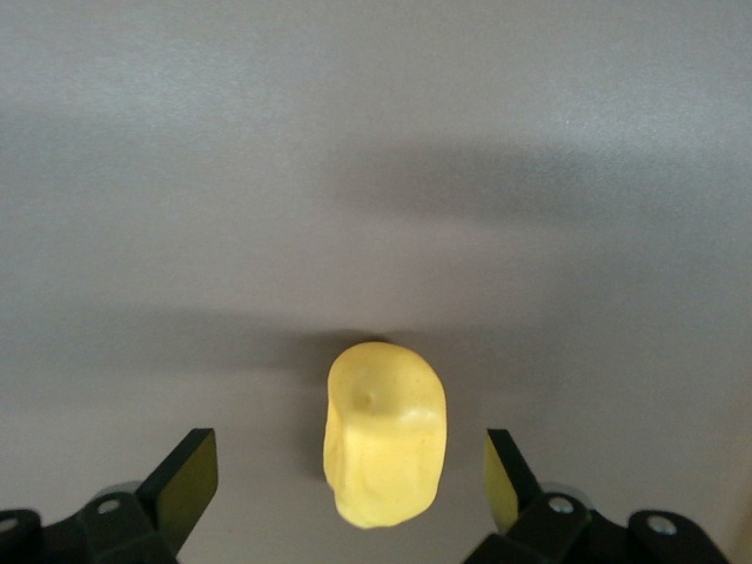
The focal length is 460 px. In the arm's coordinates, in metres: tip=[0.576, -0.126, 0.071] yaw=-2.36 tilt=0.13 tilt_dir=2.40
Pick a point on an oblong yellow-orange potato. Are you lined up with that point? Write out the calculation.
Oblong yellow-orange potato: pixel (384, 441)
Where the gripper would land: (354, 418)
Error right in the picture ≈ 0.012 m
Error up in the picture ≈ -0.009 m
Picture right, in the arm's axes = (cos(yaw), sin(yaw)) = (cos(-2.36), sin(-2.36)) = (-0.710, -0.704)
Picture up, in the arm's axes = (-sin(yaw), cos(yaw)) = (0.704, -0.710)
Move = error right × picture right + error up × picture up = 0.012 × (-0.710, -0.704) + (-0.009) × (0.704, -0.710) = (-0.015, -0.002) m
New position = tip + move = (0.576, -0.126) + (-0.015, -0.002) = (0.561, -0.128) m
Length of the move = √((-0.015)² + (-0.002)²) = 0.015 m
Lined up (within 0.02 m)? 0.015 < 0.02, so yes
